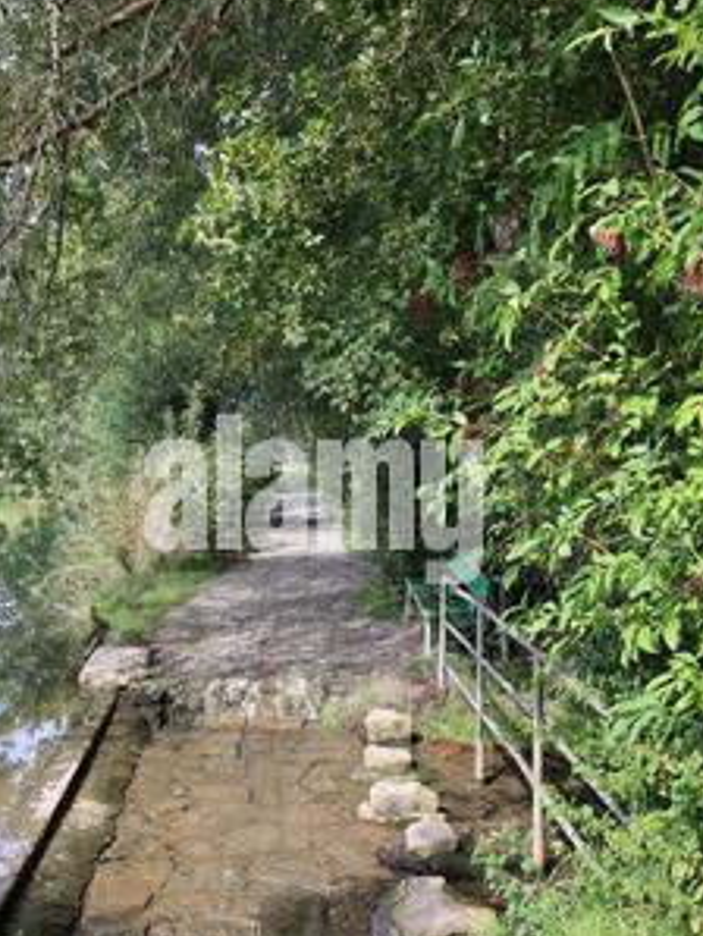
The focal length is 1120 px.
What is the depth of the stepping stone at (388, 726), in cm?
662.9
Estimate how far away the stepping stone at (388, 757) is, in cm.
618.4
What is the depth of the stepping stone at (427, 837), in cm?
492.2
